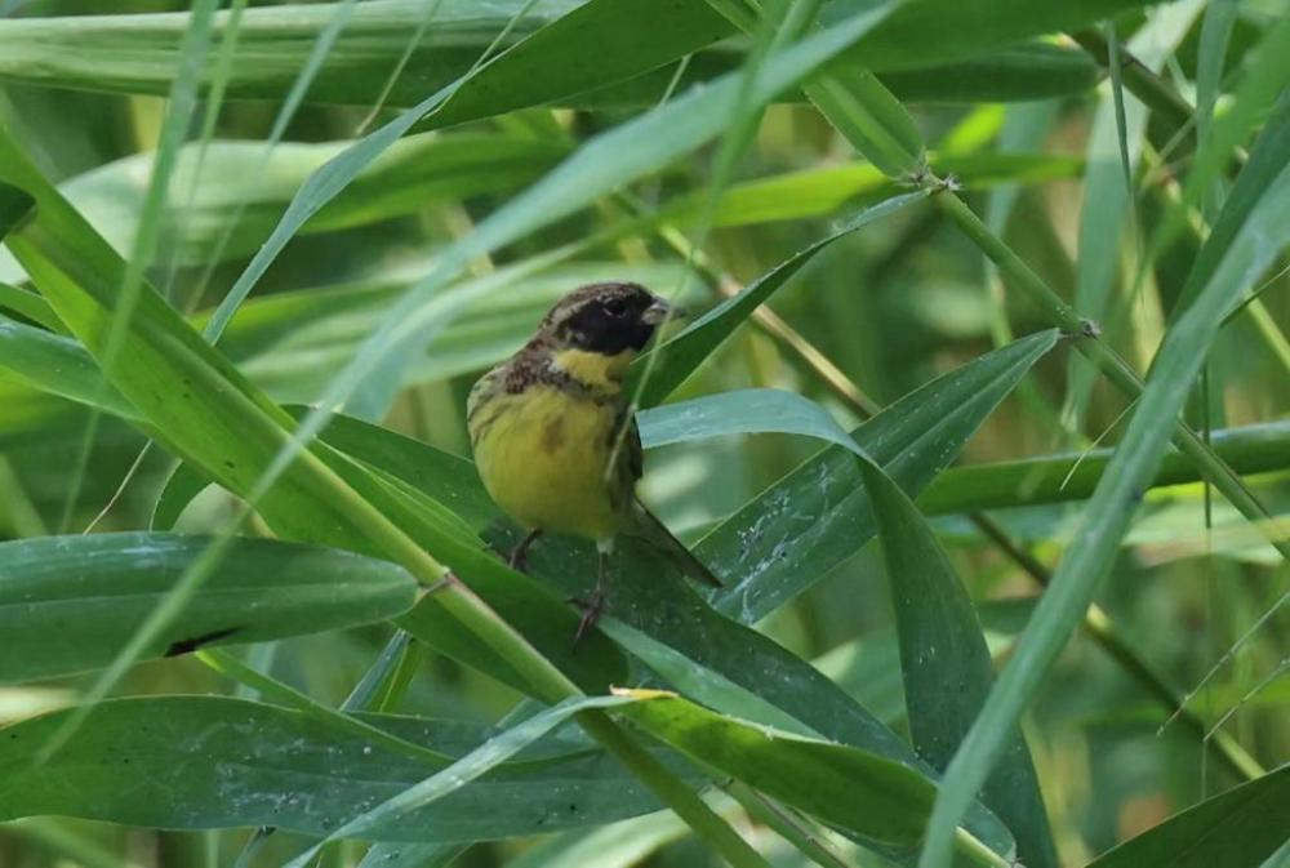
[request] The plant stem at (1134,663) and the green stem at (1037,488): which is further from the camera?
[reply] The plant stem
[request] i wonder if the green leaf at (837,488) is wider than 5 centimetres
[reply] No
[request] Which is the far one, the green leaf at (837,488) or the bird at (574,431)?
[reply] The bird
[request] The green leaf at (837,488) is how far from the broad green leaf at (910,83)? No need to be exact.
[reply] 15 centimetres
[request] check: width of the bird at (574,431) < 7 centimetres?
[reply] Yes
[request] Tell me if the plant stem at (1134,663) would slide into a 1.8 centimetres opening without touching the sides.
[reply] Yes
